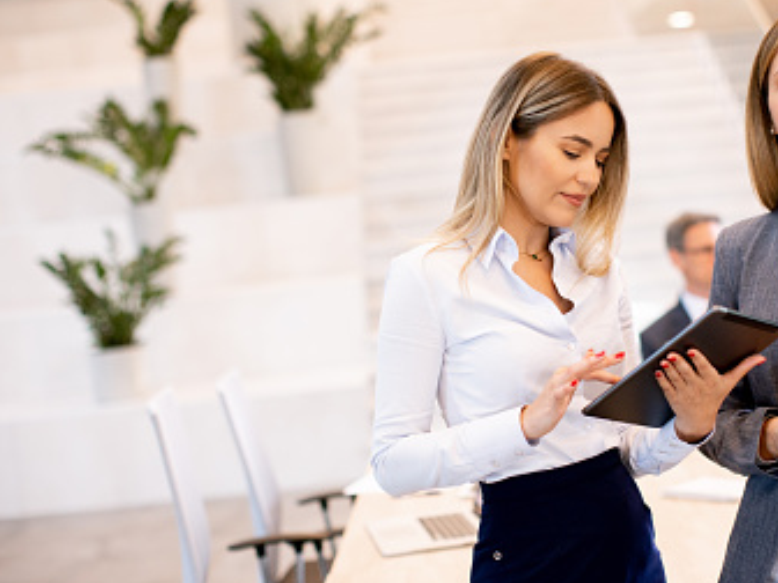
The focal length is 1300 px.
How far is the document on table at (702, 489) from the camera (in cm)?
325.6
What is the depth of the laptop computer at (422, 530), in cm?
309.5
